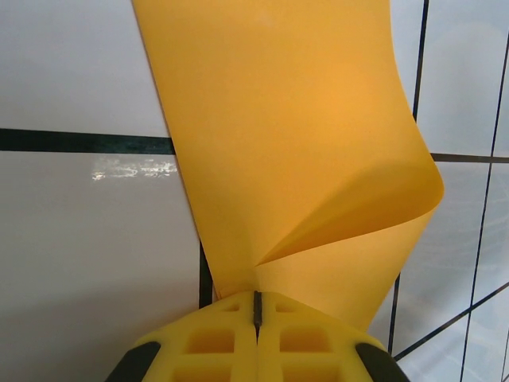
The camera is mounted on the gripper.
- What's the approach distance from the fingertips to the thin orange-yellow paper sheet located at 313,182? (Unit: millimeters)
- 28 millimeters
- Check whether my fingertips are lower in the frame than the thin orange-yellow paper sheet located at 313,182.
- Yes
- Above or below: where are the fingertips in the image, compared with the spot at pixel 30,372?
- Above
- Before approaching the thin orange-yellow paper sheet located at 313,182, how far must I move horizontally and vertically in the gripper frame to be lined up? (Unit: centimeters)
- Right: 1.9 centimeters and up: 2.8 centimeters
